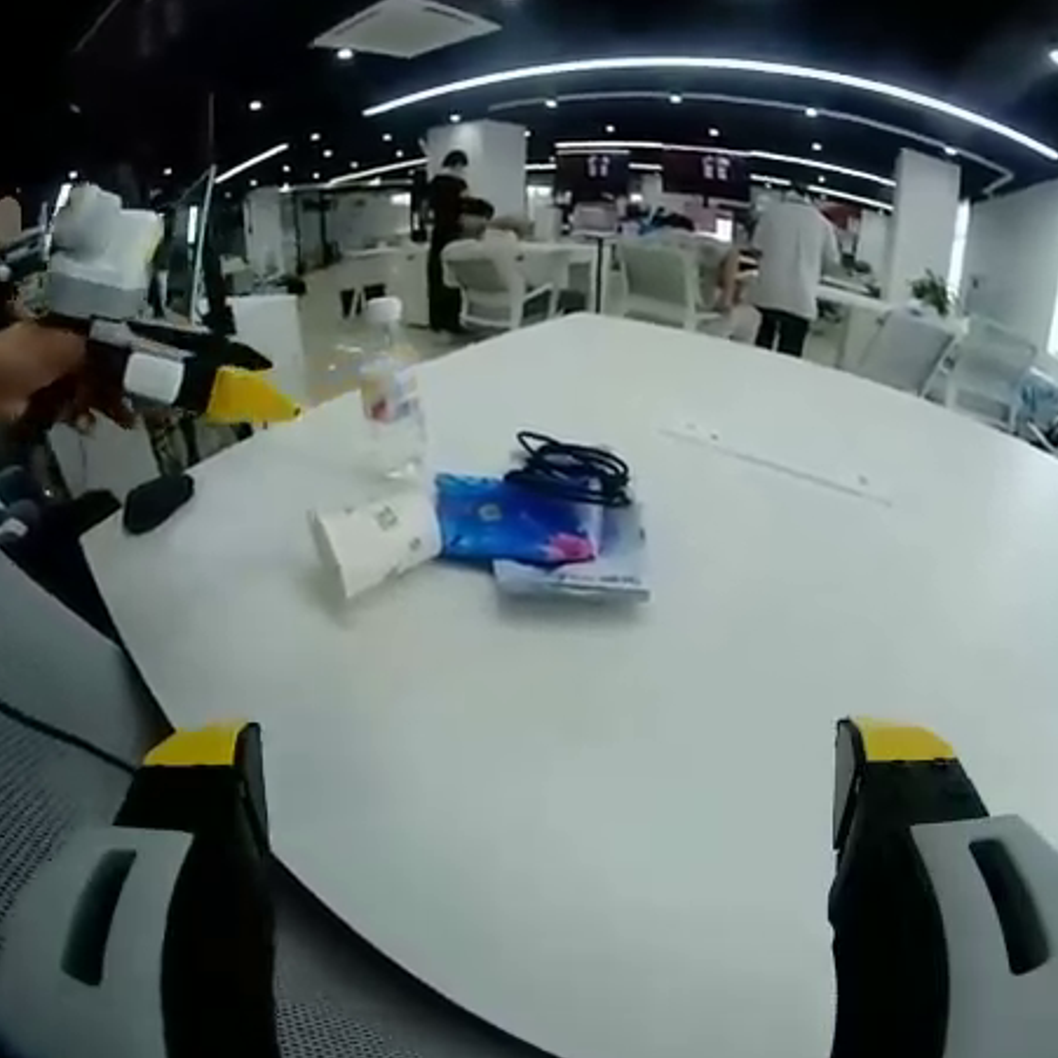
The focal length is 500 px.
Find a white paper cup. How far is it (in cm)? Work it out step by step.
Pixel: (369, 543)
Edges: (370, 503), (387, 579)
Span in pixels = sqrt((387 - 370)^2 + (579 - 503)^2) = 78 px
True span: about 5.4 cm
Distance from the camera = focal length * true span / span in pixels = 500 * 5.4 / 78 = 34.6 cm
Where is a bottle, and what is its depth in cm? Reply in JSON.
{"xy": [385, 378], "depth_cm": 42.6}
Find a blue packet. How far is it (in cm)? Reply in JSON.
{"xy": [496, 519], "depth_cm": 39.3}
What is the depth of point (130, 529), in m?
0.381
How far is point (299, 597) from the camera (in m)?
0.337
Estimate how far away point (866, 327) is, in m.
2.390
